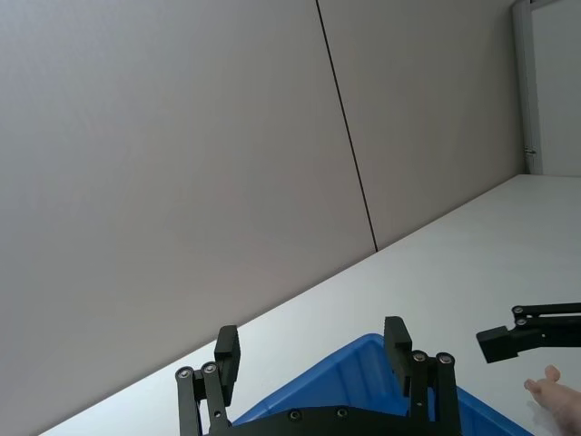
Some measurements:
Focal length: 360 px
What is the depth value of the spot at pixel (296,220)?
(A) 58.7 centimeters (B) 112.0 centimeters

(A)

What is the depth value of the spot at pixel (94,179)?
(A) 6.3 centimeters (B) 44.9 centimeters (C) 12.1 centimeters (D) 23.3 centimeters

(B)

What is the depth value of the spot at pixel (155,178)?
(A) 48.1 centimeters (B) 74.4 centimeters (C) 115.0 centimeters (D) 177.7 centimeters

(A)

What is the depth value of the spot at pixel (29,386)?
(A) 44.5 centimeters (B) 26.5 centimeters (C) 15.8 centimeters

(A)

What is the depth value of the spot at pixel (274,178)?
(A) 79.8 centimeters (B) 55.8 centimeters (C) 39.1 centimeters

(B)

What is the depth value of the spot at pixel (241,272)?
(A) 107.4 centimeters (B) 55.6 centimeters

(B)

